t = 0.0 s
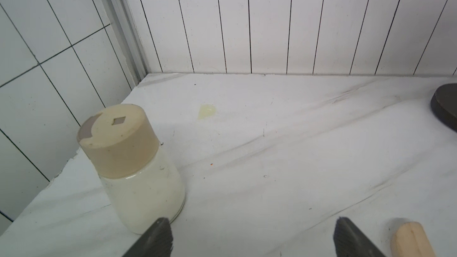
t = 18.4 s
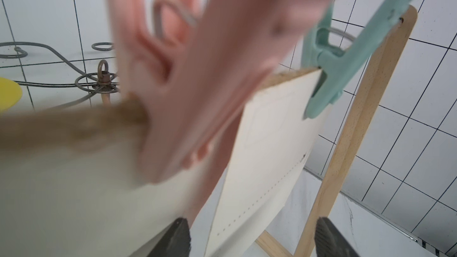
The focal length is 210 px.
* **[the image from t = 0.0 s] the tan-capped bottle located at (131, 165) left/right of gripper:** left
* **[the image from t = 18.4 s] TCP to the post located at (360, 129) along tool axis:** 0.164 m
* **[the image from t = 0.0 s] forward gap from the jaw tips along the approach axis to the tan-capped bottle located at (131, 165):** 0.062 m
